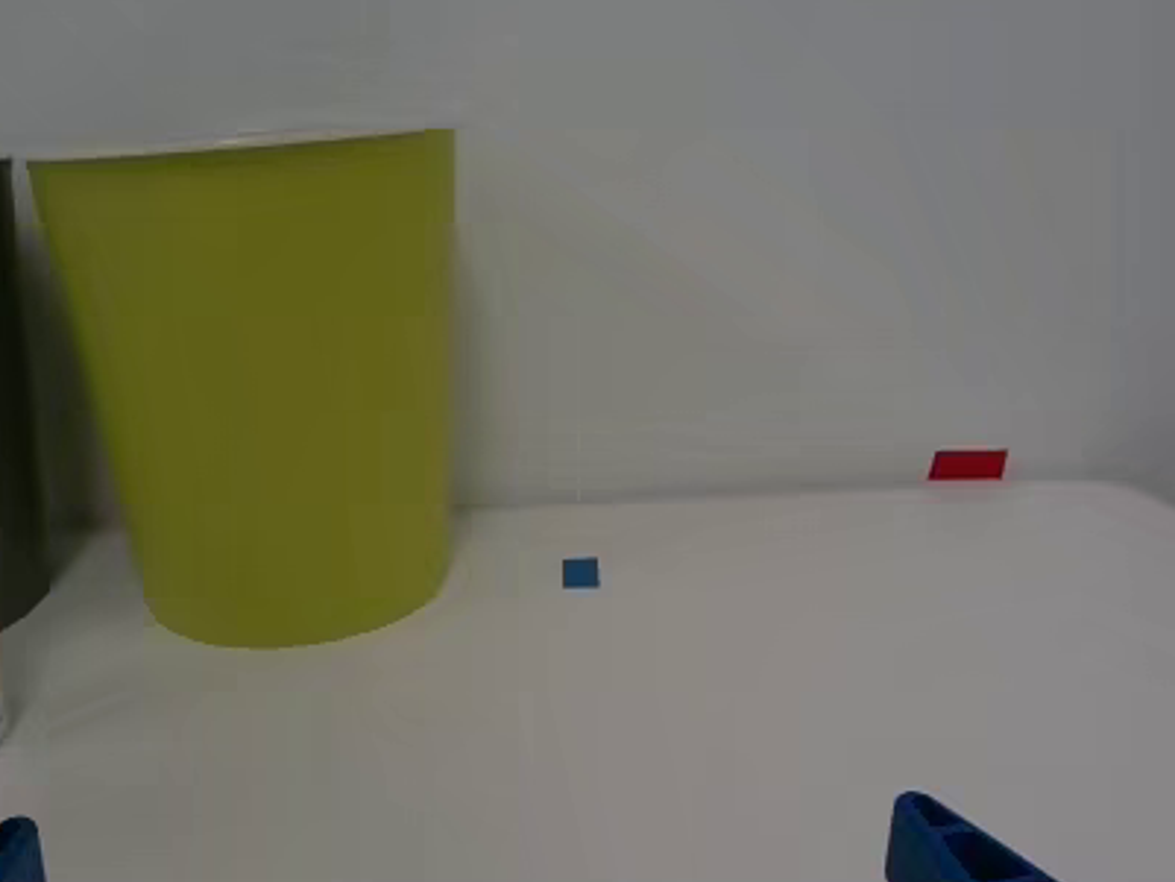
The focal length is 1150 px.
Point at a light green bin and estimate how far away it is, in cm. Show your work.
Position in the image: (273, 382)
Opposite edges: (97, 409), (451, 379)
Apparent size = sqrt((451 - 97)^2 + (409 - 379)^2) = 355 px
True size: about 16.5 cm
Distance from the camera = focal length * true size / apparent size = 1150 * 16.5 / 355 = 53.5 cm
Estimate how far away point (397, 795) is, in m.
0.425
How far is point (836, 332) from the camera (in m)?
0.664
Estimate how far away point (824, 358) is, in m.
0.670
